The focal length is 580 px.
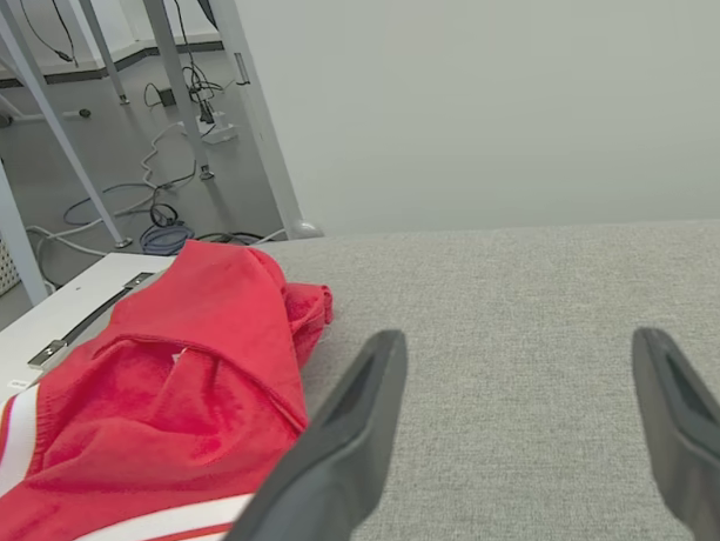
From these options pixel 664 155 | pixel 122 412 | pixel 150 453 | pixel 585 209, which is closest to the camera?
pixel 150 453

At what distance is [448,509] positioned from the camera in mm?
243

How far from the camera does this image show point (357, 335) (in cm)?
36.0

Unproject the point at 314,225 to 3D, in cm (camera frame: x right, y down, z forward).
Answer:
(-5.6, -6.0, 79.9)

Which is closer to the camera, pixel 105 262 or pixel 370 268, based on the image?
pixel 370 268

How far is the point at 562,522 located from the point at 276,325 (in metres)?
0.159

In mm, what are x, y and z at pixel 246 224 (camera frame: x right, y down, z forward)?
(-258, -108, 1455)

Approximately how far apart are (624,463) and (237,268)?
217 millimetres

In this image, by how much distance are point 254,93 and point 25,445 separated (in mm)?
513

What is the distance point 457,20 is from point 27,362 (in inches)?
25.88

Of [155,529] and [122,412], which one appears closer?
[155,529]

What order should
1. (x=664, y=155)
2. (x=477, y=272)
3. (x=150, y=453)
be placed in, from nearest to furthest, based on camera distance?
(x=150, y=453) < (x=477, y=272) < (x=664, y=155)

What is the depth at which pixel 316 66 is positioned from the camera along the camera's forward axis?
0.671 m

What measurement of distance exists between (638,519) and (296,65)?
1.963 feet

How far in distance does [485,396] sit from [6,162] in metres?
2.294

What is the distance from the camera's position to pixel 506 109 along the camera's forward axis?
2.073ft

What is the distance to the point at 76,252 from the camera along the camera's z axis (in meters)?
1.476

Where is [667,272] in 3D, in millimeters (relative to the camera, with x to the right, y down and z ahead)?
(202, 0, 347)

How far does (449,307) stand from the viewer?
0.364m

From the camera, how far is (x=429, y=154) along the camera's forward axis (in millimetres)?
690

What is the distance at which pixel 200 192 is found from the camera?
66.35 inches

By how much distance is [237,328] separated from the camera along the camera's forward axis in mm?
279
